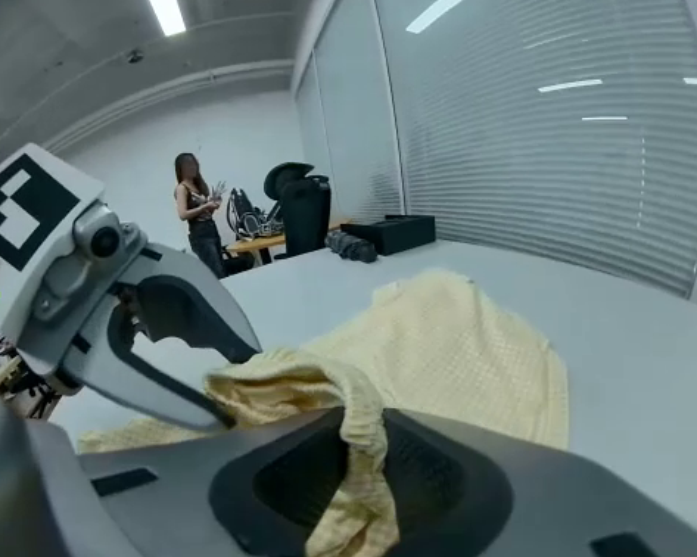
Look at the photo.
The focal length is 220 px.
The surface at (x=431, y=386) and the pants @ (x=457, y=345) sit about 2.2 in from each other.
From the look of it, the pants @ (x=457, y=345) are 7.4 in from the camera.
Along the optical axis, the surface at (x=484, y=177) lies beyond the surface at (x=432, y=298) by 12.6 in.
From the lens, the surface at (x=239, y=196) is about 62.2 in away.
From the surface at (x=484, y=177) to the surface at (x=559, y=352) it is 24.5 in.
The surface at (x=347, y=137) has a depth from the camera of 57.0 in.
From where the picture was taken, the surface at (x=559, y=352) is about 6.1 in away.
